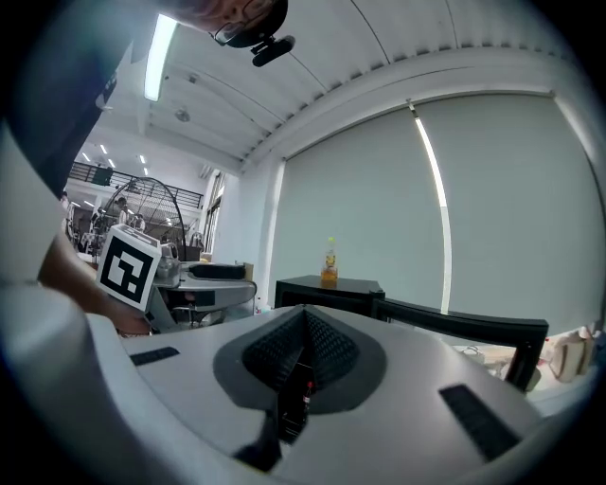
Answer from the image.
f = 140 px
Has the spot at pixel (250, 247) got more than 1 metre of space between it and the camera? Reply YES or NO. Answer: YES
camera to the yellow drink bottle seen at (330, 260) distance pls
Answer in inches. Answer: Depth: 24.7 inches.
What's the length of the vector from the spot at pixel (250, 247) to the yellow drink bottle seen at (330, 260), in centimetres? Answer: Looks like 149.1 centimetres.
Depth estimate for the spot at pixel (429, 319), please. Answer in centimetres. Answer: Roughly 21.3 centimetres from the viewpoint.
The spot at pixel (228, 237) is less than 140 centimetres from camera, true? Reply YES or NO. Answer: NO
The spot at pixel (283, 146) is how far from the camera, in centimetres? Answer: About 176.9 centimetres.
